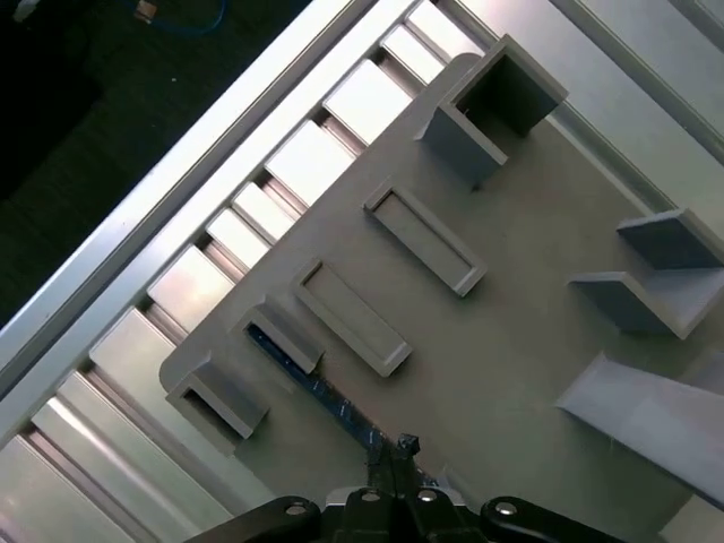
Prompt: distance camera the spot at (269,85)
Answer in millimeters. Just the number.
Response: 206

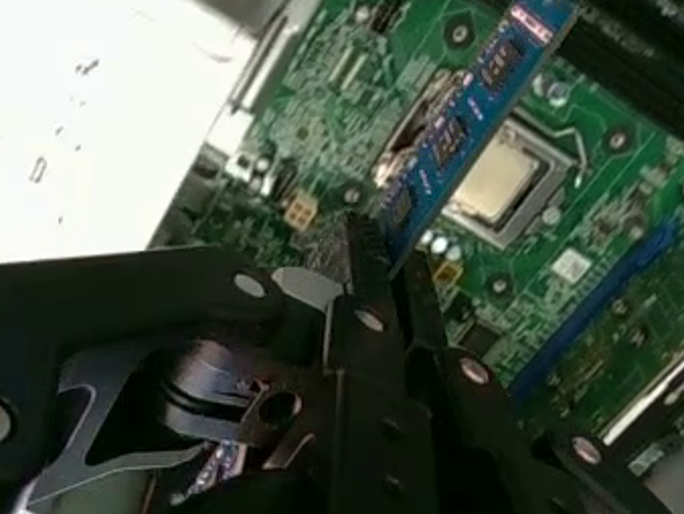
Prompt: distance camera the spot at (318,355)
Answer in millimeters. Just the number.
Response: 123

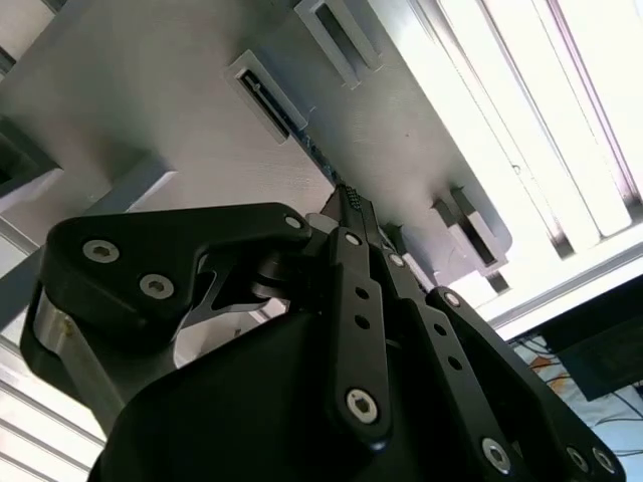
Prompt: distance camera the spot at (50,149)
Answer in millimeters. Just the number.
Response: 189

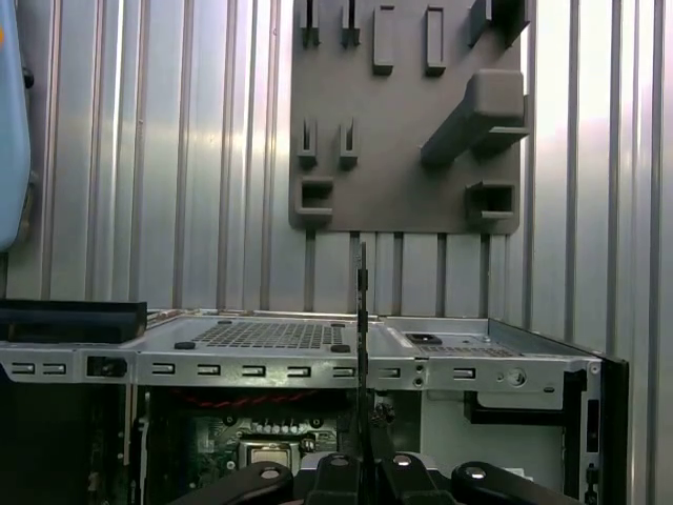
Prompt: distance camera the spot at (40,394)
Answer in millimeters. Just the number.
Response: 302

